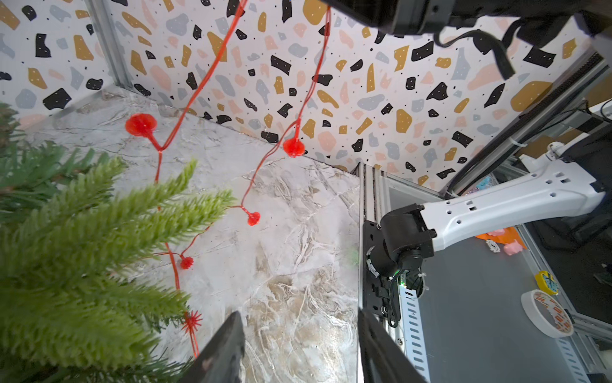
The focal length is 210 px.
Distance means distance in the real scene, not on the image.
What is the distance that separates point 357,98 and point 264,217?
1.212ft

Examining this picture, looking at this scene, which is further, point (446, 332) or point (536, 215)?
point (446, 332)

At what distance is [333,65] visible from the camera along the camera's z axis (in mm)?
513

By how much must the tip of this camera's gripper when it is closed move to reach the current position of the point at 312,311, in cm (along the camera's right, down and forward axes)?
(1.7, 12.9, 27.3)

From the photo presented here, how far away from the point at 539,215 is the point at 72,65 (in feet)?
3.05

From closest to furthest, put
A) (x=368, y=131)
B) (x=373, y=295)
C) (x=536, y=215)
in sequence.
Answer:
(x=536, y=215)
(x=373, y=295)
(x=368, y=131)

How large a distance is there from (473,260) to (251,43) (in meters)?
0.74

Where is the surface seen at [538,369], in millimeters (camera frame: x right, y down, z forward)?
(458, 307, 415)

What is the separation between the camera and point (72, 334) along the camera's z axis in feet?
0.31

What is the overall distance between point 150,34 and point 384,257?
0.74m

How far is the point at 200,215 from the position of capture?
0.11 m

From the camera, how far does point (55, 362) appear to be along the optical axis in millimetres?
91

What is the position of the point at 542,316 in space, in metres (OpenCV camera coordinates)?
(0.524, 0.238, 0.466)

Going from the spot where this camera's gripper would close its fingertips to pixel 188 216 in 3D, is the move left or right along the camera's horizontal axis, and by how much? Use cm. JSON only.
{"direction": "left", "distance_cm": 5.9}

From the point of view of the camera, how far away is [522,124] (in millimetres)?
505

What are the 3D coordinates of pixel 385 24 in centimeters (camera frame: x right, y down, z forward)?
(4.8, -9.5, 12.5)

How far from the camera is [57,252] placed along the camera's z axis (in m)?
0.10

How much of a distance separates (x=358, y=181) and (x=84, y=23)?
743 mm

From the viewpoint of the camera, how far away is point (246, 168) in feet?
1.74

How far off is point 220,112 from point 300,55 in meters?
0.29

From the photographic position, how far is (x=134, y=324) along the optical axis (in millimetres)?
102

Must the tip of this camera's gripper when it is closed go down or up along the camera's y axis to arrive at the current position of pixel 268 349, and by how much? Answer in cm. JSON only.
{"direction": "down", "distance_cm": 15.9}

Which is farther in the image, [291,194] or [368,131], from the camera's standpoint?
[368,131]

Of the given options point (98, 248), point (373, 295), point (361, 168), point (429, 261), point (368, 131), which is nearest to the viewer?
point (98, 248)

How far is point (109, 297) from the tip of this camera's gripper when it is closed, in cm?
10.0

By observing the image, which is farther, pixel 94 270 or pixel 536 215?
pixel 536 215

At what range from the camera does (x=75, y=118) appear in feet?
1.59
